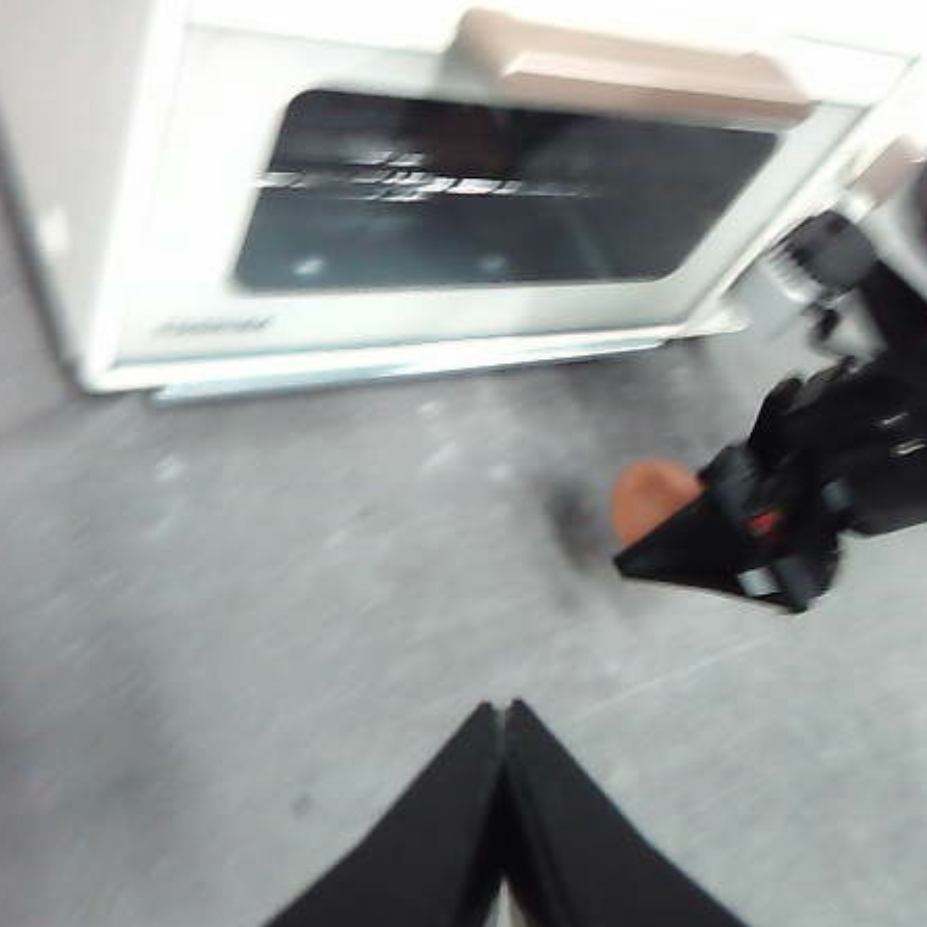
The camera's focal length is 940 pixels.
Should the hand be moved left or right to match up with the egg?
Right
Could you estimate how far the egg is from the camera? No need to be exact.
41 cm
